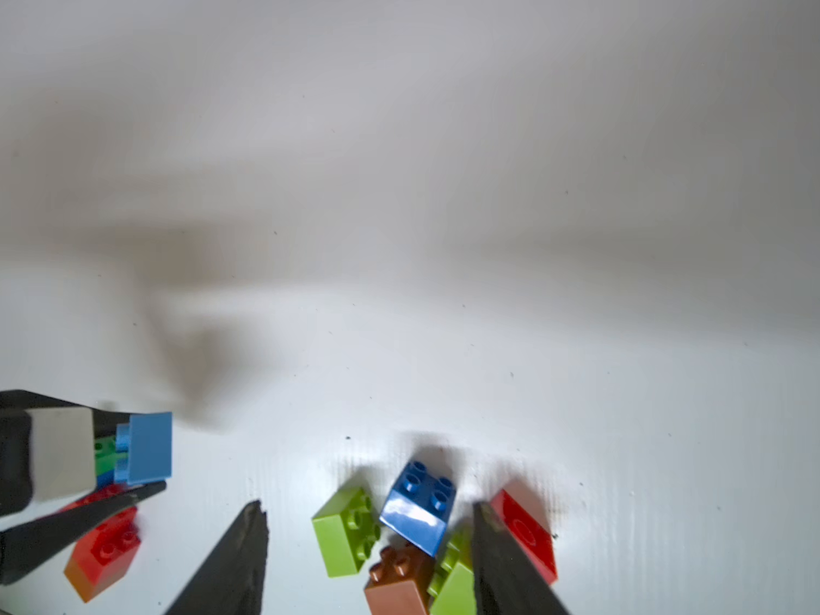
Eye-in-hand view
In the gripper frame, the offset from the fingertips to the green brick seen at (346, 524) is 11 mm to the left, 93 mm down and 69 mm forward.
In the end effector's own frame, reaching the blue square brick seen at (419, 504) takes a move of 26 mm to the right, 68 mm down and 62 mm forward.
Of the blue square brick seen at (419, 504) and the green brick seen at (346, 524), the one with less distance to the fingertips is the blue square brick.
